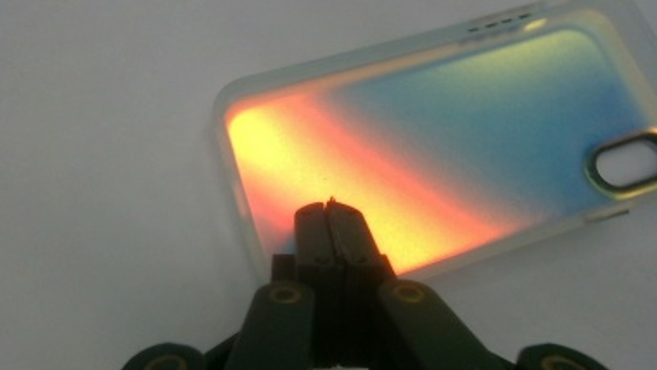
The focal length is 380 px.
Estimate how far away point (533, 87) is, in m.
0.155
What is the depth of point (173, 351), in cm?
6.1
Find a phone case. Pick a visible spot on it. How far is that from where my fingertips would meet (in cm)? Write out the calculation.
Where the fingertips would meet: pixel (321, 229), depth ≈ 11.2 cm
Phone case: pixel (448, 127), depth ≈ 15.0 cm
Forward = object depth - fingertip depth = 15.0 - 11.2 = 3.8 cm
Right of the fingertips ≈ 5.4 cm
Down from the fingertips ≈ -3.9 cm
Straight-line distance = √(forward² + right² + down²) = √(3.8² + 5.4² + (-3.9)²) = 7.7 cm
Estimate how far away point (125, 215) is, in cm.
13.9
